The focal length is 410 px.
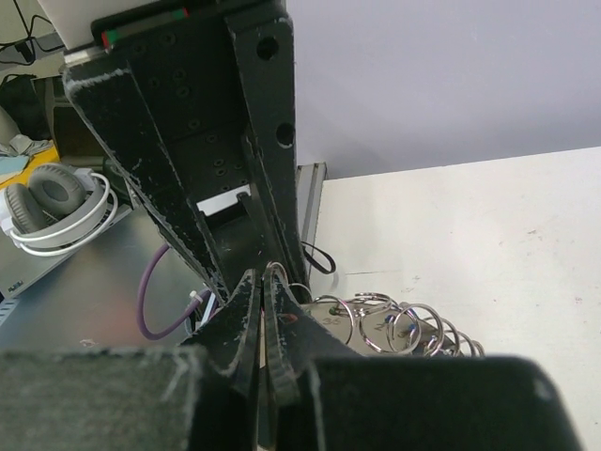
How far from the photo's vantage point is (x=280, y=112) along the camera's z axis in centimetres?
14.8

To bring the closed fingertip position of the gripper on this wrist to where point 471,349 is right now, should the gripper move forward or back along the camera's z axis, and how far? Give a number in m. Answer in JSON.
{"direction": "forward", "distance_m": 0.233}

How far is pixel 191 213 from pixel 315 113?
53.3cm

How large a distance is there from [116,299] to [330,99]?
17.15 inches

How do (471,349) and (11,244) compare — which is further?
(11,244)

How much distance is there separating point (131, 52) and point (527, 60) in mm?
586

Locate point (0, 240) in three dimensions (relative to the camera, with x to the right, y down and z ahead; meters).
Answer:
(-0.567, 0.027, 0.716)

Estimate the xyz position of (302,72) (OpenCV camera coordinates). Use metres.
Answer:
(0.002, -0.230, 0.615)

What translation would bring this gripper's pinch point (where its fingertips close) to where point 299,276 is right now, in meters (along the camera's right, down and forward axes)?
(0.013, 0.004, 0.038)

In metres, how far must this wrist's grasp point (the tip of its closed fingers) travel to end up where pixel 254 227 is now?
0.238

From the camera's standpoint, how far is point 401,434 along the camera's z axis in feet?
0.098

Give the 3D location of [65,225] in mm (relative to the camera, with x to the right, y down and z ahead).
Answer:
(-377, -1, 618)

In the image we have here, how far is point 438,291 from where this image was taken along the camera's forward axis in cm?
44.5

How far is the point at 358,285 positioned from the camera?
475mm

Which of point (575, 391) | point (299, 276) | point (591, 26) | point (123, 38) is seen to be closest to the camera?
point (123, 38)

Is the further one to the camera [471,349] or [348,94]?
[348,94]

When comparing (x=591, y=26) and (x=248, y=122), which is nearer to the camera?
(x=248, y=122)

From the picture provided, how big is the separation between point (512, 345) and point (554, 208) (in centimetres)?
20.6

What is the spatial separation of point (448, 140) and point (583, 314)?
339 millimetres

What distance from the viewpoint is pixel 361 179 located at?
641 millimetres

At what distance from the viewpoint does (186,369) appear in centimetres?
3.2

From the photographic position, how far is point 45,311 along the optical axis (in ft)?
1.856

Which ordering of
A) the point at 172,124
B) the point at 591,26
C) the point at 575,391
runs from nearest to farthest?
the point at 172,124, the point at 575,391, the point at 591,26

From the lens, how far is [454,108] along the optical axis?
61.8 centimetres

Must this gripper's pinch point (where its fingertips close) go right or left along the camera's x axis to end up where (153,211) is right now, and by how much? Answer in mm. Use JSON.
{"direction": "left", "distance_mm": 43}

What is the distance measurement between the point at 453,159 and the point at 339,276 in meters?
0.312

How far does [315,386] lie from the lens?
32mm
